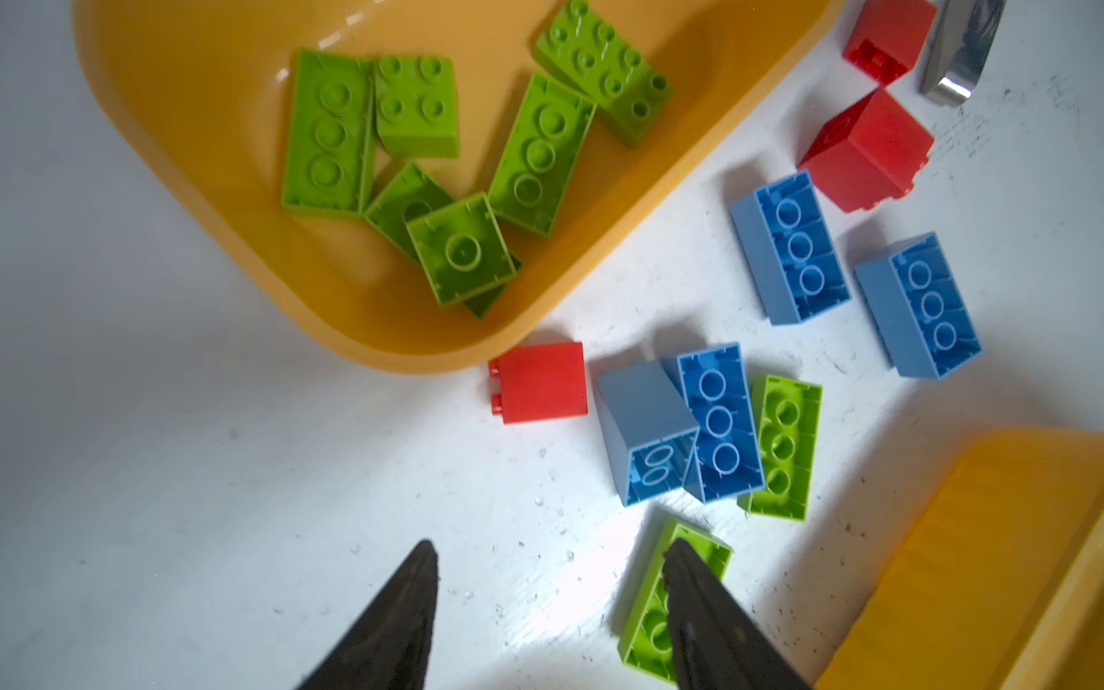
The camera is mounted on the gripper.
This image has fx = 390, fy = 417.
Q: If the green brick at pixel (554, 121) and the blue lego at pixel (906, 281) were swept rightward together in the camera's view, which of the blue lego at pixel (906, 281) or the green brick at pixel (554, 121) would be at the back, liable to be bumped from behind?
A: the green brick
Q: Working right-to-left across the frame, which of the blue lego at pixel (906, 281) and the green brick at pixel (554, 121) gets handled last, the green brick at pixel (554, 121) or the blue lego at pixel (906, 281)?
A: the green brick
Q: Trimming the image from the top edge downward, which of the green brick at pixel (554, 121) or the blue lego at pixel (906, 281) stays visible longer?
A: the blue lego
